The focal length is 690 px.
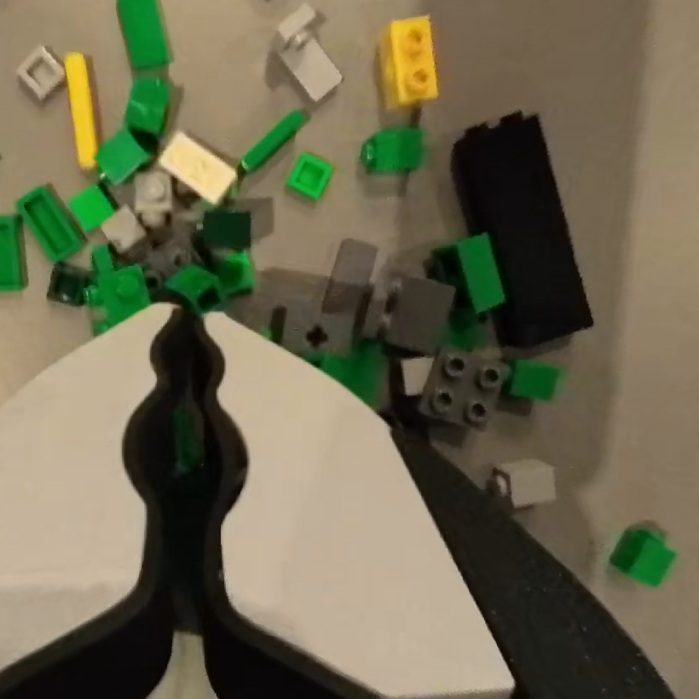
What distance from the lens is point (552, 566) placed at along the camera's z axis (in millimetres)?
82

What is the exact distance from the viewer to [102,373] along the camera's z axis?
0.099 meters

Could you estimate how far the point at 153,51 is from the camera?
0.143 m

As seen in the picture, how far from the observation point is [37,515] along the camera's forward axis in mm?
74

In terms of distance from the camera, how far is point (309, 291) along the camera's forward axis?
0.161 m

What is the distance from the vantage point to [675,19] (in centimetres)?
17.7
